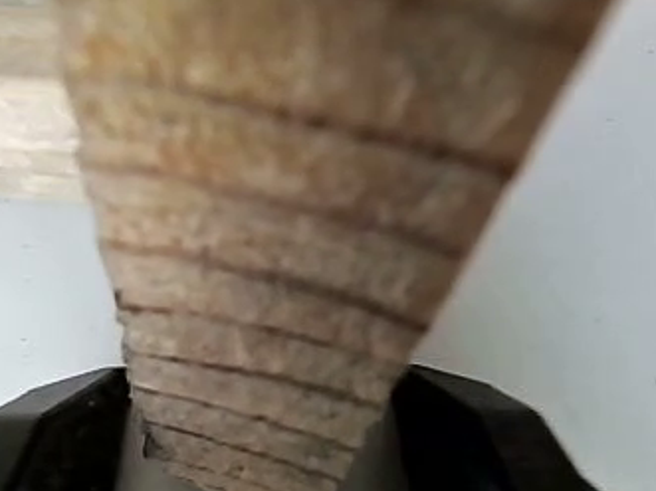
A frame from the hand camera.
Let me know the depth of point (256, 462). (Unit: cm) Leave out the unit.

7.3

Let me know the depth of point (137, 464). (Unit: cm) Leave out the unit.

8.5

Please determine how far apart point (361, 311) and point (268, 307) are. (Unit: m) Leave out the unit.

0.009

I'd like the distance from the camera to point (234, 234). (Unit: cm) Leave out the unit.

5.3

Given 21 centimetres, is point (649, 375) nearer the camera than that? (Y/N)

Y

